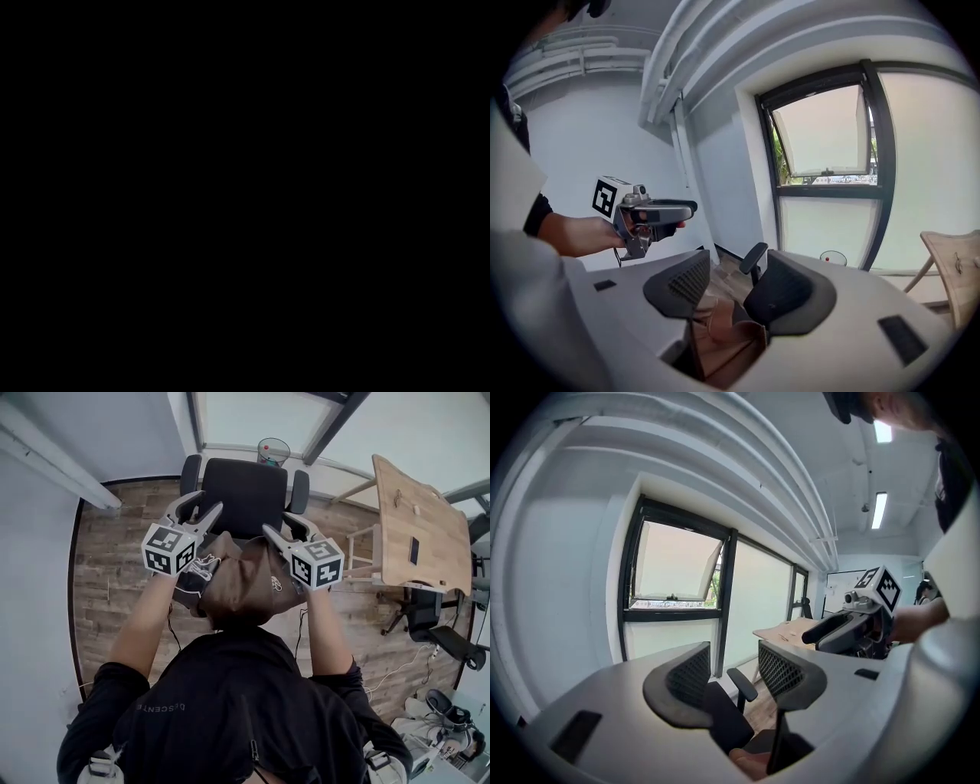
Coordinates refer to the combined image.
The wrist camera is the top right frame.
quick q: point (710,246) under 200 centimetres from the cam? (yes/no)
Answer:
yes
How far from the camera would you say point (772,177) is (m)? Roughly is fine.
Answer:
1.09 metres
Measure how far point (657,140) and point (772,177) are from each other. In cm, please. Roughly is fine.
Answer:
152 centimetres
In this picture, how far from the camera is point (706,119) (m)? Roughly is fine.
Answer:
1.05 metres
